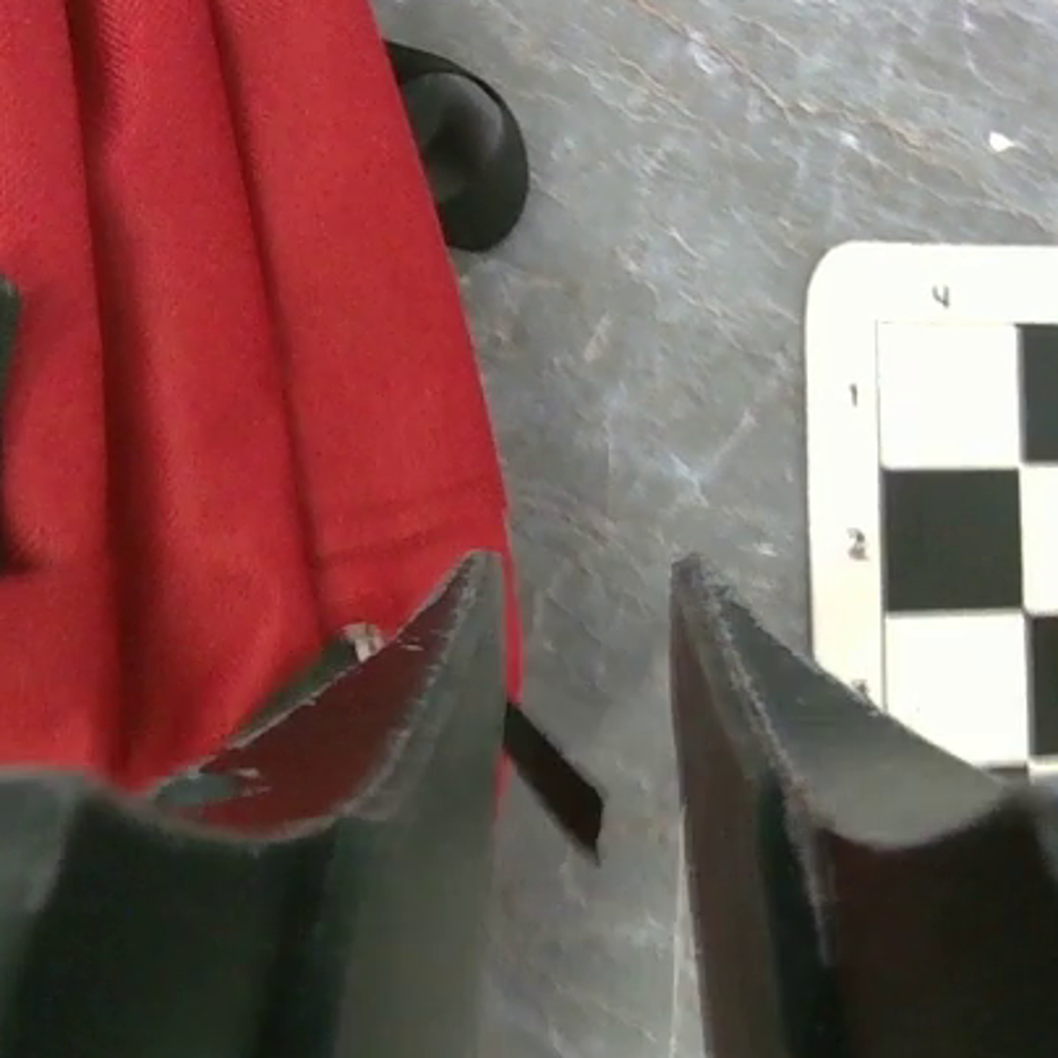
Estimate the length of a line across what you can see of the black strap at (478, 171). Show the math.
True span ≈ 4.4 cm
Opposite edges: (444, 58), (499, 241)
Apparent span = √((499 − 444)² + (241 − 58)²) = 191 px
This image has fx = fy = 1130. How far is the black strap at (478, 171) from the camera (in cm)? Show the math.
Depth = focal length × true span ÷ apparent span = 1130 × 4.4 ÷ 191 = 26.0 cm
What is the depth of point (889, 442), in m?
0.28
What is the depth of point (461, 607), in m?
0.12
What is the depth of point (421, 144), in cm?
24.4
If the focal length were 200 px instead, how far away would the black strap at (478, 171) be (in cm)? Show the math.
Depth = focal length × true span ÷ apparent span = 200 × 4.4 ÷ 191 = 4.6 cm
